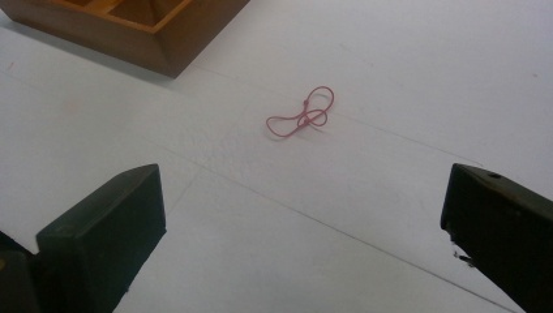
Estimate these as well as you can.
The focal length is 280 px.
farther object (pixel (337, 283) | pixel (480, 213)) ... pixel (337, 283)
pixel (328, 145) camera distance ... 22.7 cm
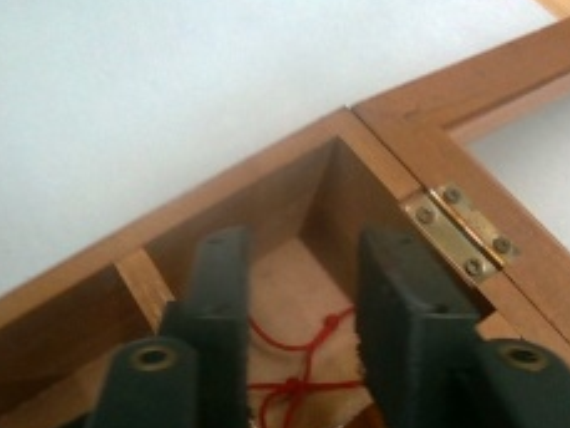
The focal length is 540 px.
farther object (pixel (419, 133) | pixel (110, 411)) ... pixel (419, 133)
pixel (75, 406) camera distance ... 14.7 cm
